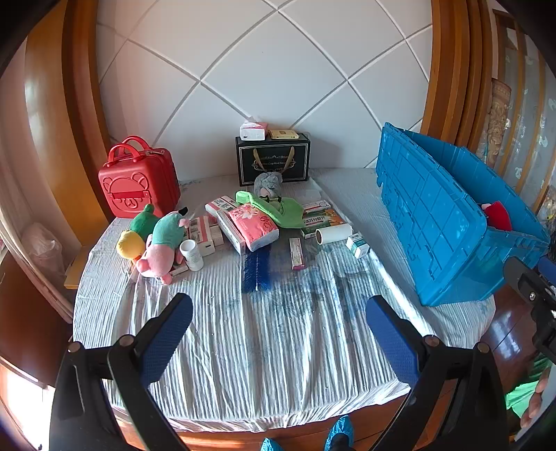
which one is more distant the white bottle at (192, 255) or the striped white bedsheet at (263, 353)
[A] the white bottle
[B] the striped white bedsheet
[A] the white bottle
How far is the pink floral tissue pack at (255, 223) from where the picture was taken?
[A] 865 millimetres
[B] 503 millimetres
[B] 503 millimetres
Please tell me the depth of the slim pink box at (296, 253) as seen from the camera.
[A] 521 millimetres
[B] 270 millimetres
[A] 521 millimetres
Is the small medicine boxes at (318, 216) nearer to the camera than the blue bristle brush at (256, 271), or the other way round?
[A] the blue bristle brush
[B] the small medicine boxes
[A] the blue bristle brush
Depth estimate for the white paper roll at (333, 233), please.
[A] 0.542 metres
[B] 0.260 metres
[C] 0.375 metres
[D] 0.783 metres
[A] 0.542 metres
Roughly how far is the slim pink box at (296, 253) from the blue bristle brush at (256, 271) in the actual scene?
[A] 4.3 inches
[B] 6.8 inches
[A] 4.3 inches
